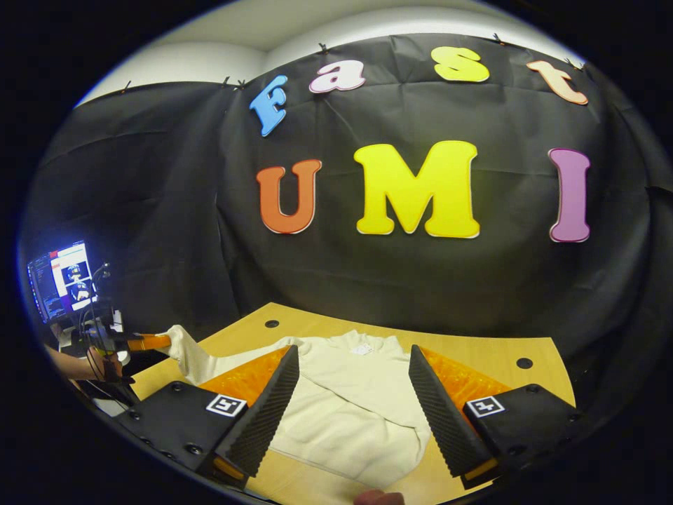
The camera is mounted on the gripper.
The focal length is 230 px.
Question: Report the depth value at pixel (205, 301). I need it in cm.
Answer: Approximately 97.8 cm

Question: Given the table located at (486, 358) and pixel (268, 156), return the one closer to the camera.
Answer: The table located at (486, 358)

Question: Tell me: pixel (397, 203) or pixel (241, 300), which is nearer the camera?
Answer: Pixel (397, 203)

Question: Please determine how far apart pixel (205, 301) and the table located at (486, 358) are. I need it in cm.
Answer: Approximately 120.1 cm

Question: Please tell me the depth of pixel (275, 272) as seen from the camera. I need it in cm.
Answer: Approximately 91.4 cm

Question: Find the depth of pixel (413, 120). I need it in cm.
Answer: Approximately 54.4 cm

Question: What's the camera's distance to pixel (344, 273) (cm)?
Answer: Approximately 74.9 cm

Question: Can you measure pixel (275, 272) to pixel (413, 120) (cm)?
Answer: Approximately 81.9 cm

